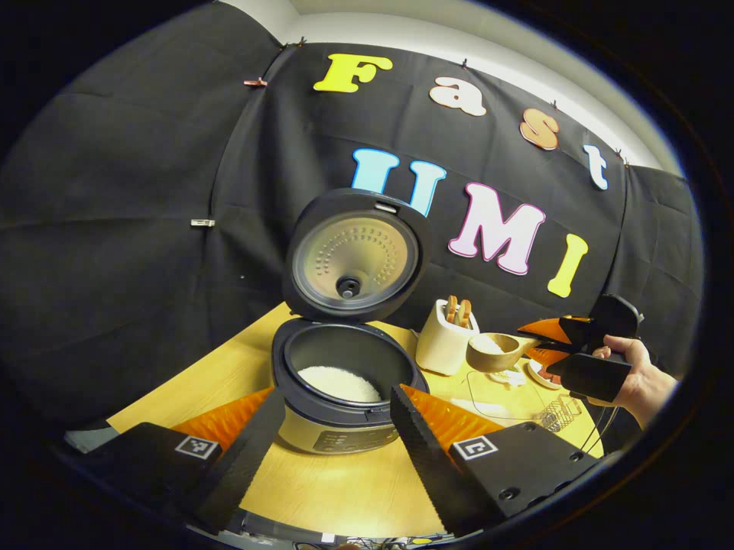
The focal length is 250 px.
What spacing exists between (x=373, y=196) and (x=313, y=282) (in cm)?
18.3

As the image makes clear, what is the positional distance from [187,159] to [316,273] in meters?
0.677

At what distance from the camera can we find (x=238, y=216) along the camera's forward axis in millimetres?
803

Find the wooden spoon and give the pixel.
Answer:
(490, 351)

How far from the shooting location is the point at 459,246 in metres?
0.815

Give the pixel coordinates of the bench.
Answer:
[341,490]

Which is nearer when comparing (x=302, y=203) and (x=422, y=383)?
(x=422, y=383)

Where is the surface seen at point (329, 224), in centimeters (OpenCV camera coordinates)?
(-5.0, -7.8, 32.7)

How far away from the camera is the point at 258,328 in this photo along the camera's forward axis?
1.933 ft

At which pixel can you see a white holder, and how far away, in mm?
(445, 341), 570 mm

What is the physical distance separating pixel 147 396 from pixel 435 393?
0.610 metres

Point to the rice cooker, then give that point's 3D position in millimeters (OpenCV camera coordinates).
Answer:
(338, 381), at (-47, 222, 406)

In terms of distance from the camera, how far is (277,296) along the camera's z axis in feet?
2.973

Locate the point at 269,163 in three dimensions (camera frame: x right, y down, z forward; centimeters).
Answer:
(-34.8, -47.6, 77.1)

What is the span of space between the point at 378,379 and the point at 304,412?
218mm

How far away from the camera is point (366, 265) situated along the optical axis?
40.0 cm

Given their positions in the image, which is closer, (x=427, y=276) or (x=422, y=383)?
(x=422, y=383)

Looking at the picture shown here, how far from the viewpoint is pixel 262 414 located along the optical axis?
97mm

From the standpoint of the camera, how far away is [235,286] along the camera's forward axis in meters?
0.870

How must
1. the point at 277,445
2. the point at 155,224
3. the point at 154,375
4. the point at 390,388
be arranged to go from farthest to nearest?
1. the point at 154,375
2. the point at 155,224
3. the point at 390,388
4. the point at 277,445

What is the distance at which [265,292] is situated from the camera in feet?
2.952
